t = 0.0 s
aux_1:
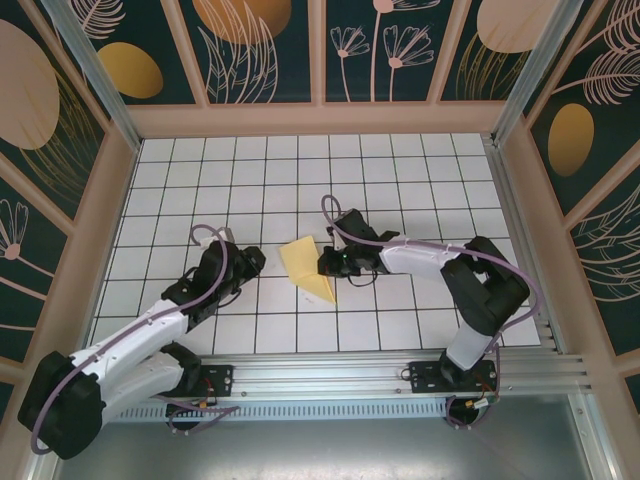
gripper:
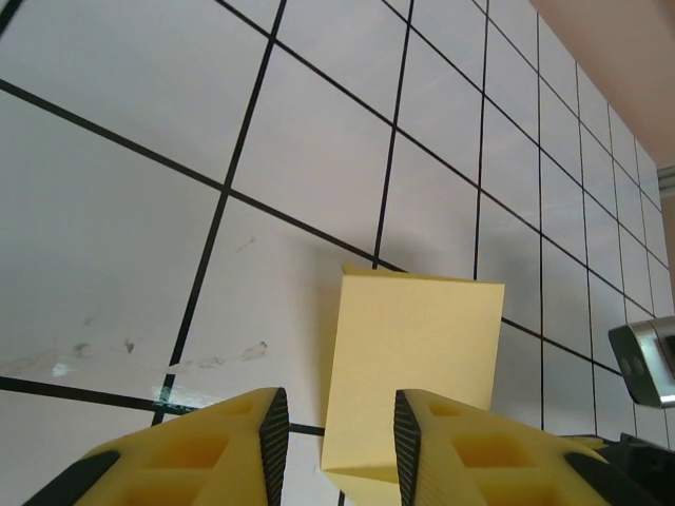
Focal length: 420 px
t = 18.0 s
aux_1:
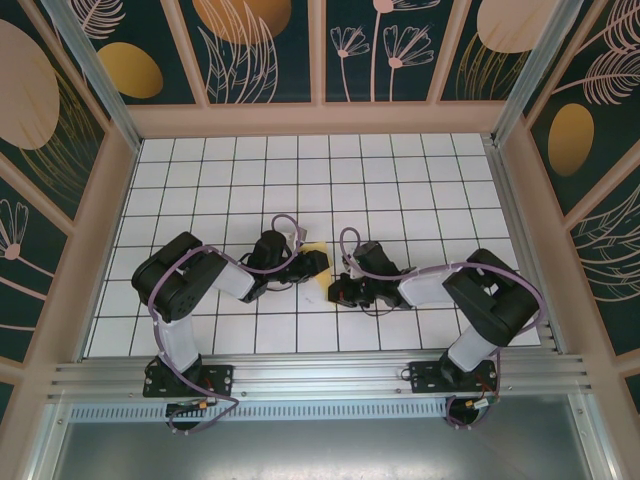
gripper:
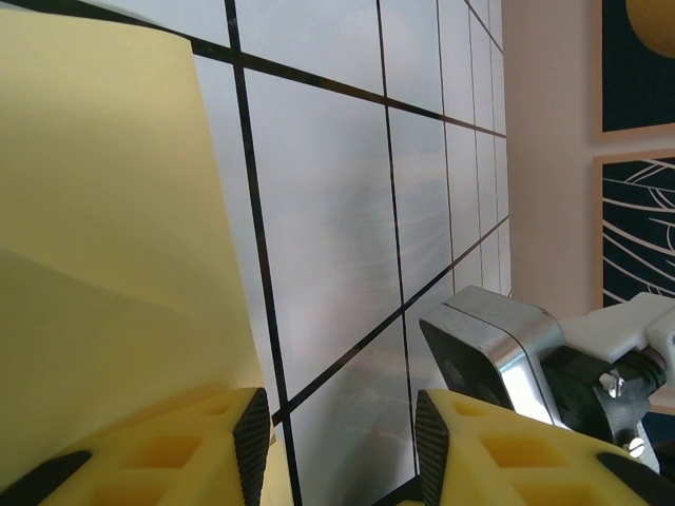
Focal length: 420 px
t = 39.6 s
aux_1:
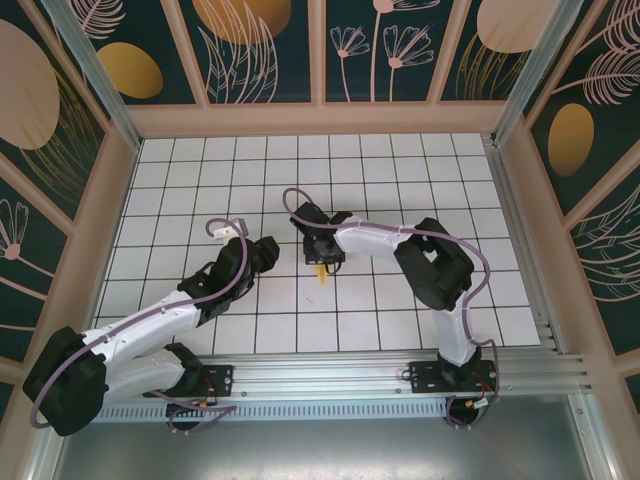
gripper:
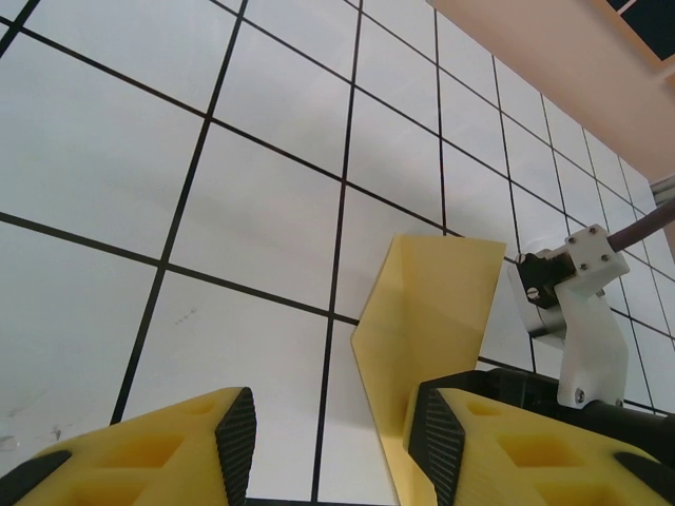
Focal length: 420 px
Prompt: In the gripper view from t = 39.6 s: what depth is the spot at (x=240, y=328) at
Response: 21.7 centimeters

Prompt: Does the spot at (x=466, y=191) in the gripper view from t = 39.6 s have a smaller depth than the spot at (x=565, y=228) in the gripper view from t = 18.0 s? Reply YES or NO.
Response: YES

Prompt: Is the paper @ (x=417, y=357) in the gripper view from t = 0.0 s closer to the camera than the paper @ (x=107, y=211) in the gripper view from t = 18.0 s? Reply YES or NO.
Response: NO

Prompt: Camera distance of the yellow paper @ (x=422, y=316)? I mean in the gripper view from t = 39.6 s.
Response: 28.1 centimeters

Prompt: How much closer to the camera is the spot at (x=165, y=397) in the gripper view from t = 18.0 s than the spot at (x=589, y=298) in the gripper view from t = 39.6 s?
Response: 10.2 centimeters

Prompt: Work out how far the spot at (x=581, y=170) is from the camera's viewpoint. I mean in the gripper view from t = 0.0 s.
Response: 49.1 centimeters

